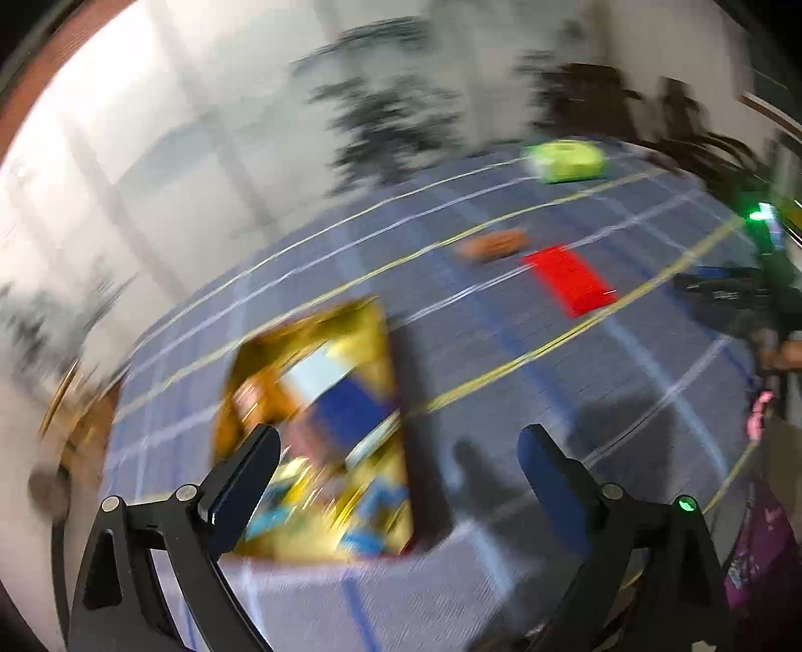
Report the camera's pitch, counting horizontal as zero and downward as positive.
45°

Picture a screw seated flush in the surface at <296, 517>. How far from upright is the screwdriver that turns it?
6°

